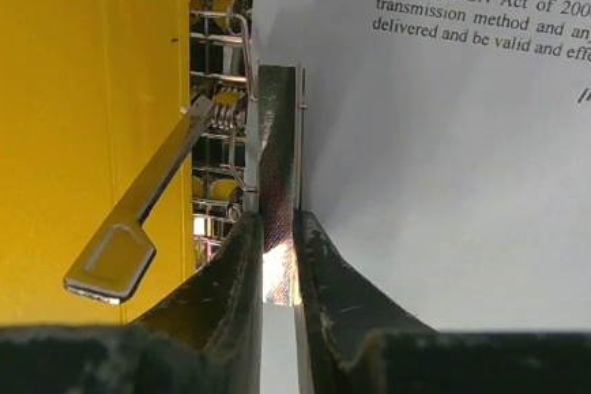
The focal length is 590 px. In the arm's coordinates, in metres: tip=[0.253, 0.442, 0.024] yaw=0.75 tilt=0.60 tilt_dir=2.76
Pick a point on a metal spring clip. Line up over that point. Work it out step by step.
Metal spring clip: at (277, 135)
Going straight down, the gripper lands at: (279, 224)
Error right in the image: about 0.001 m
Error up in the image: about 0.024 m
Image right, in the arm's axes = (cos(yaw), sin(yaw)) = (cos(0.75), sin(0.75)) = (0.732, 0.682)
Image up, in the arm's axes = (-sin(yaw), cos(yaw)) = (-0.682, 0.732)
Move = error right * image right + error up * image up = 0.001 * (0.732, 0.682) + 0.024 * (-0.682, 0.732) = (-0.016, 0.018) m
Target = tip + move = (0.253, 0.442) + (-0.016, 0.018) = (0.237, 0.460) m
Length of the move = sqrt((-0.016)^2 + 0.018^2) = 0.024 m
Lined up already (within 0.02 m)? 0.024 >= 0.02, so no
